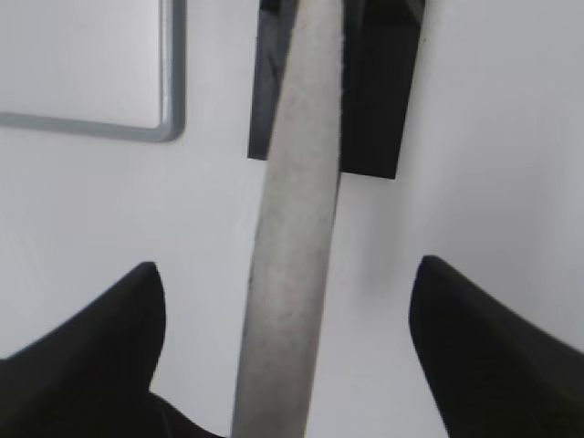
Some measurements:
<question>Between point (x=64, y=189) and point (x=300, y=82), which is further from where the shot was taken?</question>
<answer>That would be point (x=64, y=189).</answer>
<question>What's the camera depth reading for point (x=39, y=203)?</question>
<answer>It's about 26.7 cm away.</answer>
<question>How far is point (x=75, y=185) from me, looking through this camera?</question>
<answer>Roughly 26.1 cm from the viewpoint.</answer>
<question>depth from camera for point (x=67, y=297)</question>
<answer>28.2 cm or so.</answer>
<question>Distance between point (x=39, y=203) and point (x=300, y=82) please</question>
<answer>approx 23.1 cm</answer>
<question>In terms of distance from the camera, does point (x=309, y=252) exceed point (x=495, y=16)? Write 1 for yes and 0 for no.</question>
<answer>0</answer>
